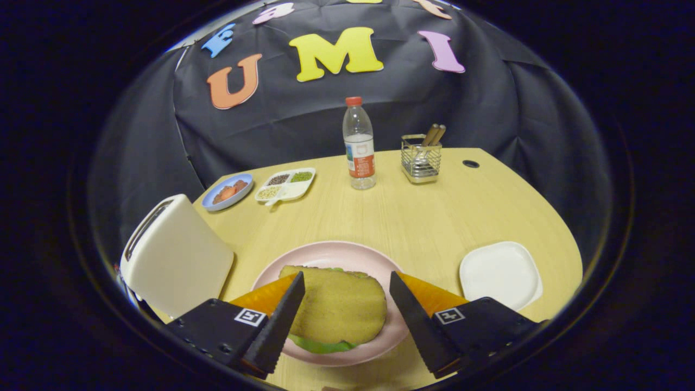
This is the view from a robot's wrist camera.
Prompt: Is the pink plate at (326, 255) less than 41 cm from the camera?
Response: Yes

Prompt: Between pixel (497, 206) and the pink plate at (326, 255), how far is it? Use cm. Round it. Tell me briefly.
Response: About 36 cm, straight-line.

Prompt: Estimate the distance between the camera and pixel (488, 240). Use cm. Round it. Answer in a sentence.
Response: I'd estimate 22 cm.

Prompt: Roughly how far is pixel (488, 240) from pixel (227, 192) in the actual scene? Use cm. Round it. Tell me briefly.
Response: 66 cm

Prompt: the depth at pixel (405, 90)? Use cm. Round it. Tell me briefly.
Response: Around 55 cm.

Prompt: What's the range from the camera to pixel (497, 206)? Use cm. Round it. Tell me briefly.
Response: 28 cm or so.

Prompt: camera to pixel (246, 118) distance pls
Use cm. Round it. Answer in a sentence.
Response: It's roughly 59 cm from the lens.

